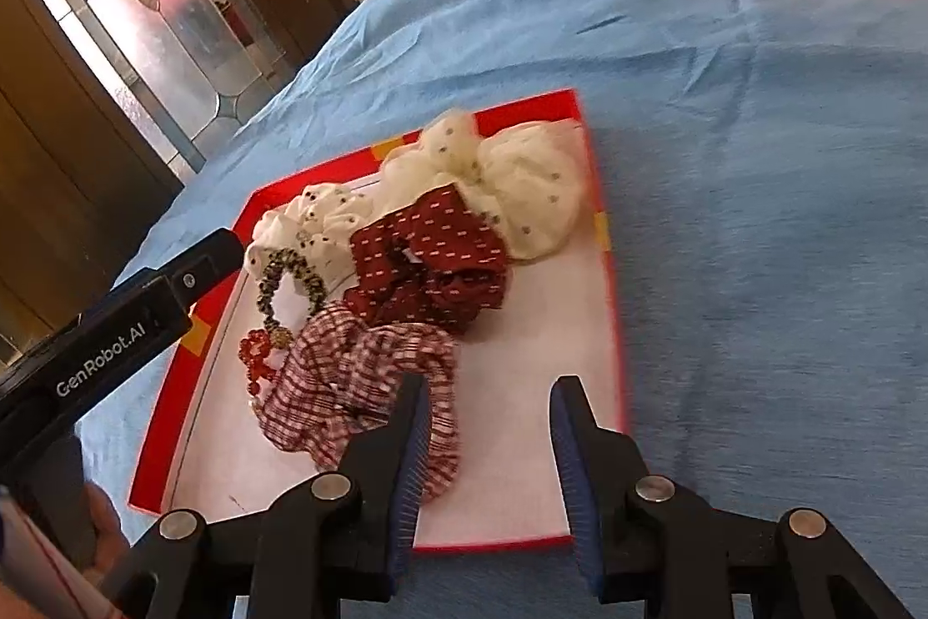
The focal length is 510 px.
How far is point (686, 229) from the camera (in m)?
0.240
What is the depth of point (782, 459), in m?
0.152
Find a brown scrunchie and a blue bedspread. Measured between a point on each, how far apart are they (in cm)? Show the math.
Brown scrunchie: at (428, 262), depth ≈ 22.3 cm
Blue bedspread: at (822, 164), depth ≈ 22.6 cm
Gap in the image plane ≈ 20.9 cm
Depth gap = 22.6 - 22.3 = 0.3 cm
Distance = √(gap in the image plane² + depth gap²) = √(20.9² + 0.3²) = 20.9 cm
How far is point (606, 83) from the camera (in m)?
0.354
